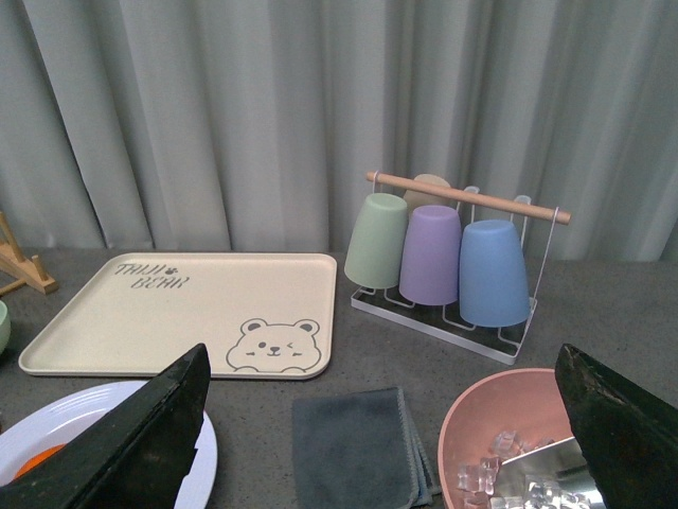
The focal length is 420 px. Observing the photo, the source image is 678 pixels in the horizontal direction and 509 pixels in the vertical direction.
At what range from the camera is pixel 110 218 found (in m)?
0.729

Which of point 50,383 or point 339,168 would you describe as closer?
point 50,383

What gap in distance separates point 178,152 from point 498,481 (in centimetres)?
60.2

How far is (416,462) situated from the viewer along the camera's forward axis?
0.385m

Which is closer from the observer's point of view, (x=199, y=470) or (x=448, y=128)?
(x=199, y=470)

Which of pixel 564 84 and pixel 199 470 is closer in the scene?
pixel 199 470

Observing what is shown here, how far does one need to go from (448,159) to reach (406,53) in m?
0.170

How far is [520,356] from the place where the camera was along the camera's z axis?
52.1 cm

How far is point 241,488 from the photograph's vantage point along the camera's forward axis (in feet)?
1.246

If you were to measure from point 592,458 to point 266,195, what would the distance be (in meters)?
0.648

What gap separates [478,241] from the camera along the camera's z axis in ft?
1.503

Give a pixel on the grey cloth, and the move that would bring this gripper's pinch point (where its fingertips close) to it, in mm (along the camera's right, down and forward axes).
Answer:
(355, 446), offset (7, 157, 304)

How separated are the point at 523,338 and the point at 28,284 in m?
0.745

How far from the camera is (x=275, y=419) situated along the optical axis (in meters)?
0.445

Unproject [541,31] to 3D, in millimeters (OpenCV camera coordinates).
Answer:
(272, -308, 563)

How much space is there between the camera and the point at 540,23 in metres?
0.559

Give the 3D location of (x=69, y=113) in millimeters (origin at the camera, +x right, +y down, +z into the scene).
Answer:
(-400, -216, 619)

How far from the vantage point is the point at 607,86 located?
0.597m
